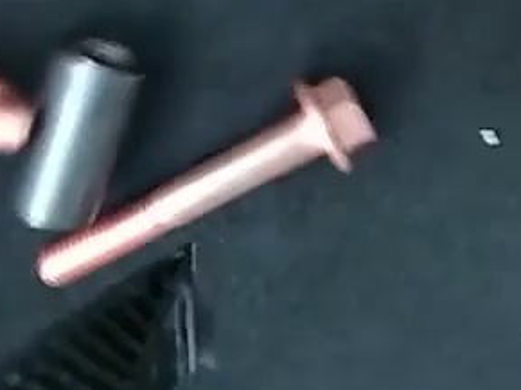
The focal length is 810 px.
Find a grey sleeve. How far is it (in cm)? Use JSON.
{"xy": [74, 133], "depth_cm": 16.1}
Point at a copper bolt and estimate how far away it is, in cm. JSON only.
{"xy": [209, 182], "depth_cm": 17.7}
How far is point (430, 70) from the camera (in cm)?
17.7
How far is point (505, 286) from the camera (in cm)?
21.5
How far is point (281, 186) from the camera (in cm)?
18.6
